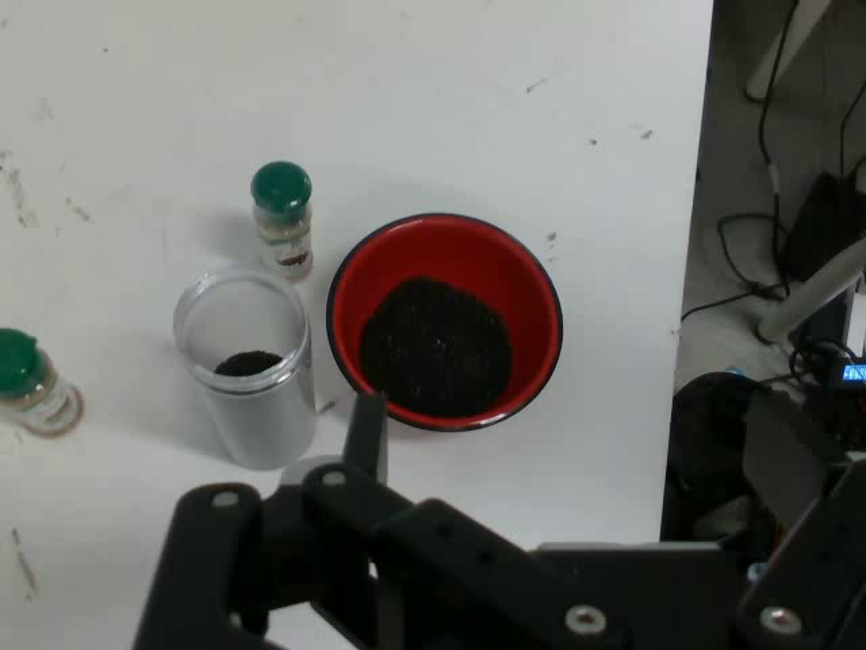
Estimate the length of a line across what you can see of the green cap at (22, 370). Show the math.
True span ≈ 3.5 cm
Edge pixels: (22, 332), (22, 394)
Apparent span = 394 − 332 = 62 px
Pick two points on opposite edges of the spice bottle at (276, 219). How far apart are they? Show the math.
True span ≈ 3.5 cm
Edge pixels: (255, 220), (311, 219)
Apparent span = √((311 − 255)² + (220 − 219)²) = 56 px
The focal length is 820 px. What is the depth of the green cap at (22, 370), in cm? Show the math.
Depth = focal length × true span ÷ apparent span = 820 × 3.5 ÷ 62 = 46.3 cm
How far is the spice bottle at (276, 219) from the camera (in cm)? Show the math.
Depth = focal length × true span ÷ apparent span = 820 × 3.5 ÷ 56 = 51.2 cm
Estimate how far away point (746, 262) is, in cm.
136.4
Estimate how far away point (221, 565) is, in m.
0.113
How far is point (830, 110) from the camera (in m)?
1.512
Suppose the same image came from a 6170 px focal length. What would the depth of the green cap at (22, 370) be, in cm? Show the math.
Depth = focal length × true span ÷ apparent span = 6170 × 3.5 ÷ 62 = 348.3 cm
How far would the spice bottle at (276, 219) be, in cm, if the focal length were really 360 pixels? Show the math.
Depth = focal length × true span ÷ apparent span = 360 × 3.5 ÷ 56 = 22.5 cm
